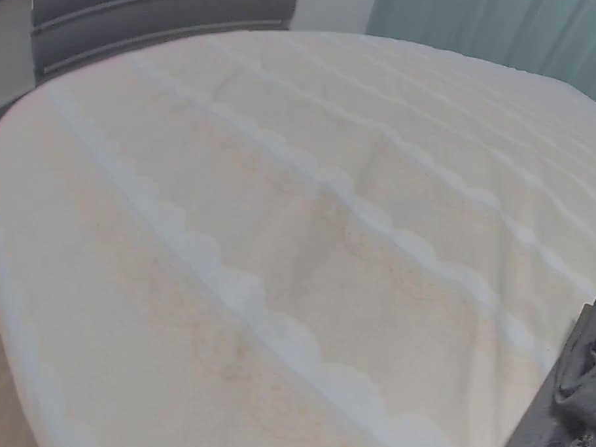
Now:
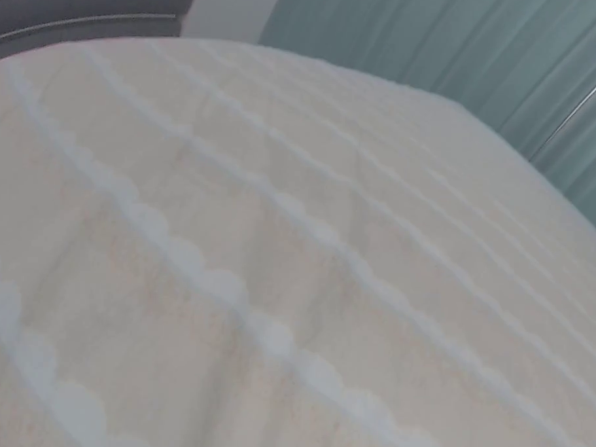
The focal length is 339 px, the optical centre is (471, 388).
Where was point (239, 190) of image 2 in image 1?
[466, 142]
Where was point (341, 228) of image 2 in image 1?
[539, 175]
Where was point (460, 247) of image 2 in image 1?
out of view
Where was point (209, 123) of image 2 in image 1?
[416, 96]
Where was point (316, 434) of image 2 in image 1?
[565, 289]
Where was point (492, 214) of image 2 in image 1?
out of view
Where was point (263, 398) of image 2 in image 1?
[531, 262]
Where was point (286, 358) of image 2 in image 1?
[537, 244]
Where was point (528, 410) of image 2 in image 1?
out of view
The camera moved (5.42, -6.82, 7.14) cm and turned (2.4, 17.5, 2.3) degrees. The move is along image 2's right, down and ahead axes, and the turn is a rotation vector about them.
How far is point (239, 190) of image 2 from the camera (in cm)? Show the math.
In image 1: (466, 142)
Lens distortion: too large to triangulate
Depth by eye: about 15.9 cm
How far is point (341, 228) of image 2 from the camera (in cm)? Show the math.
In image 1: (539, 175)
Lens distortion: too large to triangulate
Depth by eye: about 20.0 cm
